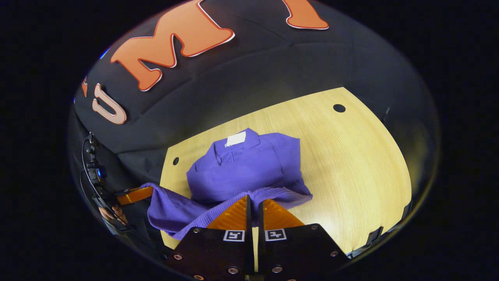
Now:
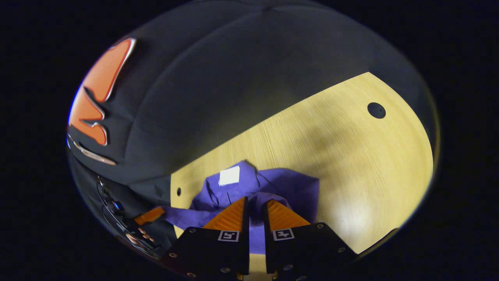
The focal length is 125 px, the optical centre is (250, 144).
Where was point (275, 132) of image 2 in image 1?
[272, 116]
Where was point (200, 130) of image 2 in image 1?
[226, 103]
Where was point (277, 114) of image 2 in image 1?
[275, 106]
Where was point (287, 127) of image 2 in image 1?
[280, 113]
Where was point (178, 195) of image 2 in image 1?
[174, 164]
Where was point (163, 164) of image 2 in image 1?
[174, 130]
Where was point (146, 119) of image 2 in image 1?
[200, 82]
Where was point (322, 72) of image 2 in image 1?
[308, 83]
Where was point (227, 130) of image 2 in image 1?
[241, 108]
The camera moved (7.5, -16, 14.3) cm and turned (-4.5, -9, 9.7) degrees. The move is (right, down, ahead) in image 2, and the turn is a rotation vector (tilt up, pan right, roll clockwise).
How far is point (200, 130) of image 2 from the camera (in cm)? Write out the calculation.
Same point in image 1: (226, 103)
Lens distortion: too large to triangulate
Depth ≈ 30.1 cm
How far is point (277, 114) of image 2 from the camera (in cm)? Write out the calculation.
Same point in image 1: (275, 106)
Lens distortion: too large to triangulate
Depth ≈ 35.7 cm
